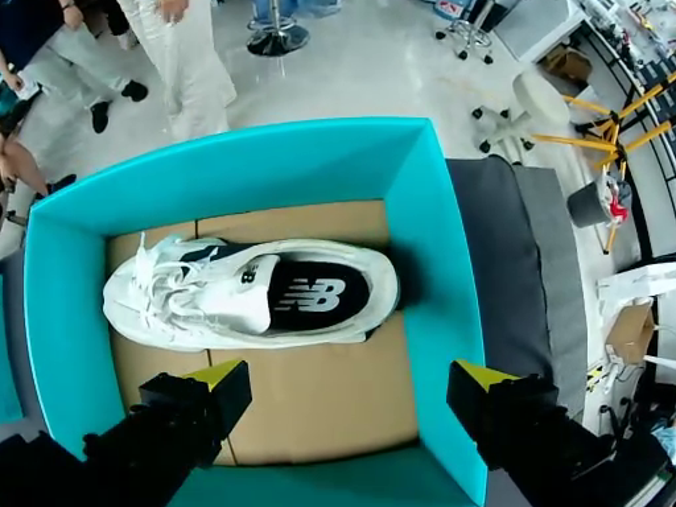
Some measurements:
Operator: Which of the white shoe at (x=254, y=292) and point (x=304, y=445) is the camera farther from?
Robot: Point (x=304, y=445)
Operator: Verify: point (x=580, y=180) has smaller depth from the camera than point (x=379, y=127).
Robot: No
Operator: what depth is point (x=518, y=222) at
Robot: 31.9 centimeters
Operator: For this image, determine the depth of point (x=186, y=180).
Robot: 19.3 centimeters
Operator: depth of point (x=520, y=361)
Robot: 28.3 centimeters
Operator: What's the camera depth reading for point (x=468, y=37)?
Robot: 131.9 centimeters
